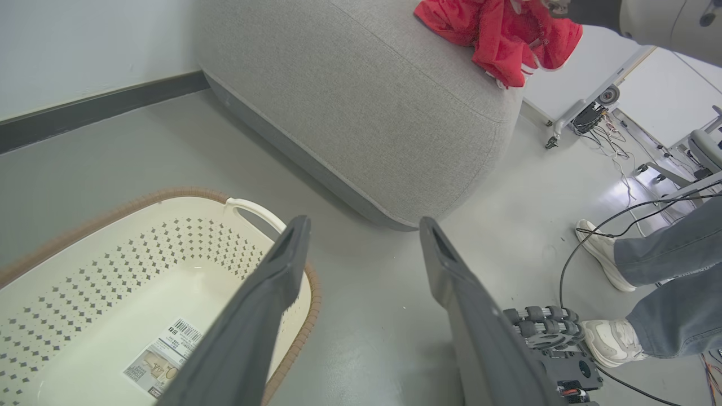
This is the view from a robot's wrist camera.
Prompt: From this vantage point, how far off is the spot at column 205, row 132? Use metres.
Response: around 0.551 m

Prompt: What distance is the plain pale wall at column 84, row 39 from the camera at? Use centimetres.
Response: around 37.4 cm

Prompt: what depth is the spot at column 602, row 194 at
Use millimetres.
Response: around 1321 mm

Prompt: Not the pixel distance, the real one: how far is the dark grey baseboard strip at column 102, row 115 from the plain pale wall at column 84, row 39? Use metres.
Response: around 0.134 m

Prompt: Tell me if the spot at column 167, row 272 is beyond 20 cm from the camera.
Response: yes

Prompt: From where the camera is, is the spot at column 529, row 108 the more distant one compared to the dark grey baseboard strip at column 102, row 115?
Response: yes

